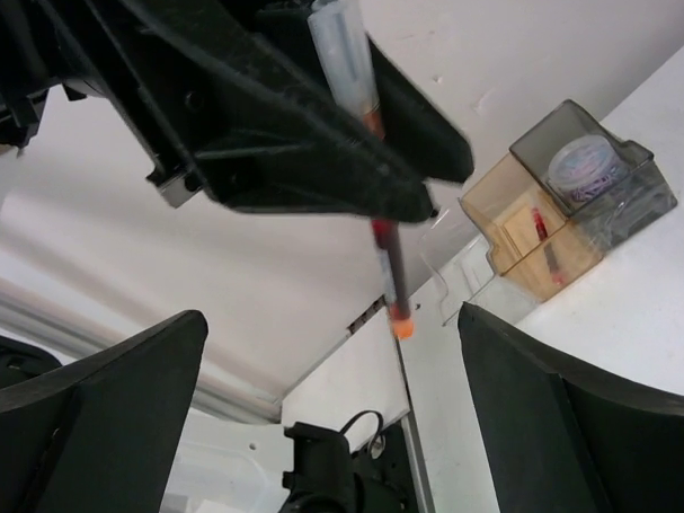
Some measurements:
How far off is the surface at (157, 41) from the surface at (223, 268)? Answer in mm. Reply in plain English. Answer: Estimated: 539 mm.
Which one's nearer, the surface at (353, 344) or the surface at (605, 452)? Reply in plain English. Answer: the surface at (605, 452)
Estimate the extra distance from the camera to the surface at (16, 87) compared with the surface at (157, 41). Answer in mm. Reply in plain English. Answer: Just about 55 mm.
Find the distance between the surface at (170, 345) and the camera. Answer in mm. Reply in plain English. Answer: The camera is 120 mm from the surface at (170, 345).
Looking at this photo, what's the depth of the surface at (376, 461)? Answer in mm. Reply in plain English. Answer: The depth is 508 mm.
